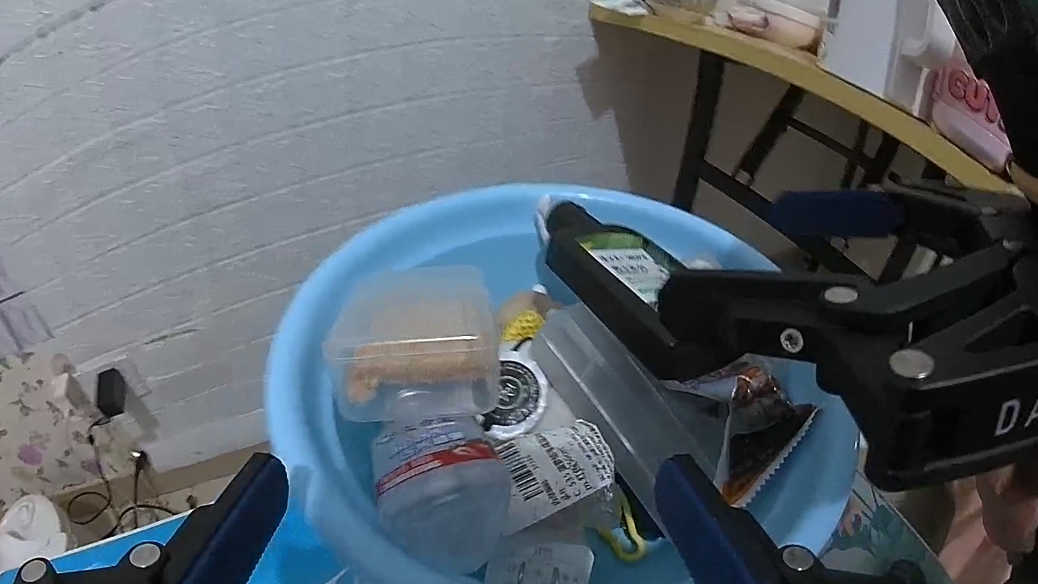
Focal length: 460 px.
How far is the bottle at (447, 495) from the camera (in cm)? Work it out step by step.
Actual span ~ 3.8 cm
Endpoints: (376, 502), (510, 490)
Span in pixels = sqrt((510 - 376)**2 + (502 - 490)**2) = 135 px
Depth = focal length * actual span / span in pixels = 460 * 3.8 / 135 = 12.9 cm
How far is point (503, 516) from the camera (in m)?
0.127
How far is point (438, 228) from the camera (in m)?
0.253
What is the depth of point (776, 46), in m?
0.408
